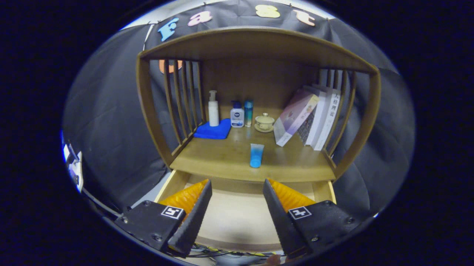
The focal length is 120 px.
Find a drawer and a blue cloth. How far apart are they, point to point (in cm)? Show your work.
Drawer: at (234, 211), depth ≈ 29.1 cm
Blue cloth: at (206, 132), depth ≈ 45.8 cm
Difference across the image ≈ 30.2 cm
Depth difference = 45.8 - 29.1 = 16.7 cm
Distance = √(difference across the image² + depth difference²) = √(30.2² + 16.7²) = 34.5 cm
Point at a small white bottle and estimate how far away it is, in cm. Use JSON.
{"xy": [237, 111], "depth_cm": 49.3}
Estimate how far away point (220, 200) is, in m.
0.323
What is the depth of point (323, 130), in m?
0.337
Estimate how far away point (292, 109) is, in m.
0.400
